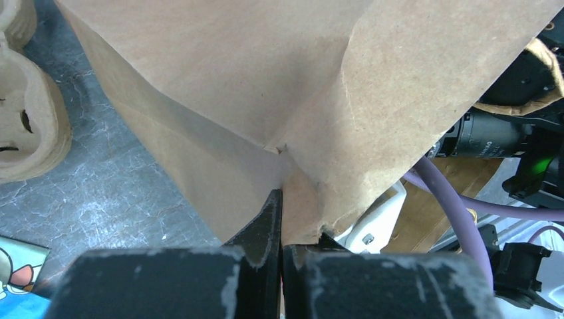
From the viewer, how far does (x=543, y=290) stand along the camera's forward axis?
374 millimetres

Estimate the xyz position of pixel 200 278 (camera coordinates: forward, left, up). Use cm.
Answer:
(3.2, 1.0, -1.3)

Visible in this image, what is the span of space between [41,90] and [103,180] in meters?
0.113

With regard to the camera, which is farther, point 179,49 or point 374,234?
point 179,49

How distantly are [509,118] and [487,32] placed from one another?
81 millimetres

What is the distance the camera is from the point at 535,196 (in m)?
0.171

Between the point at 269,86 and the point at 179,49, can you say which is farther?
the point at 179,49

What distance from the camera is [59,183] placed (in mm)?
295

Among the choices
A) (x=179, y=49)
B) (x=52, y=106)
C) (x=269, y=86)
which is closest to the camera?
(x=269, y=86)

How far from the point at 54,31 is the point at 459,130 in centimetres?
38.8

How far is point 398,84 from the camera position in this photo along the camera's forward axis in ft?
0.318

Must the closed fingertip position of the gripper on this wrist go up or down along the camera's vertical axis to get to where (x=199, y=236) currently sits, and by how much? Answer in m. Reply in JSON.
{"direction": "down", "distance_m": 0.074}

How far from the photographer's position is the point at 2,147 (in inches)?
9.74

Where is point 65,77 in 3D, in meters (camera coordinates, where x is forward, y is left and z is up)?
(0.300, 0.233, 0.088)

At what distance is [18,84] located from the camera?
0.245 metres

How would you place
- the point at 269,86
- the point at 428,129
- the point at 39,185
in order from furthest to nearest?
the point at 39,185 → the point at 269,86 → the point at 428,129

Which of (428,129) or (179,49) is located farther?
(179,49)

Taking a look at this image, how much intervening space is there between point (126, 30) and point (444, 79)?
174 mm

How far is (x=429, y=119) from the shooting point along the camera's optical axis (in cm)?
9.7

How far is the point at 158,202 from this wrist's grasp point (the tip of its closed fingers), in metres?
0.236

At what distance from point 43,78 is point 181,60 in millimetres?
162

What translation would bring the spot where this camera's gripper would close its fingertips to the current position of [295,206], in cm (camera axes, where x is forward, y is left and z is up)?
(-4.5, -0.5, 0.2)

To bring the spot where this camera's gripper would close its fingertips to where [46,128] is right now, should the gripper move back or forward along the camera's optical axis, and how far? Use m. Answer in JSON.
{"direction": "forward", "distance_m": 0.078}

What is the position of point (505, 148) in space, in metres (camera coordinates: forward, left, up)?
(0.177, -0.136, 0.007)

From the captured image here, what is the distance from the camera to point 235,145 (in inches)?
5.13

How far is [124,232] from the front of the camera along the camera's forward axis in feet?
1.041

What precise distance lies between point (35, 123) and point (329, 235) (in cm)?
26.1
